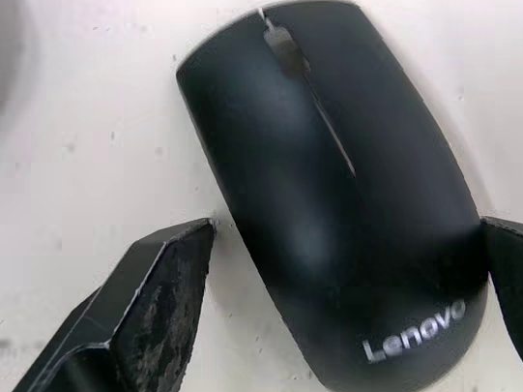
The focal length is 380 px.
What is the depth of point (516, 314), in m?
0.083
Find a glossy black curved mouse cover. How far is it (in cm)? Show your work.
Pixel: (342, 184)
Edges: (255, 12), (437, 377)
Size in pixels = √((437 − 255)² + (377 − 12)²) = 408 px
Physical size ≈ 10.3 cm
Depth = focal length × physical size / size in pixels = 380 × 10.3 / 408 = 9.6 cm
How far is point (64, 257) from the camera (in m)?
0.099
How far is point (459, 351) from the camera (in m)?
0.091
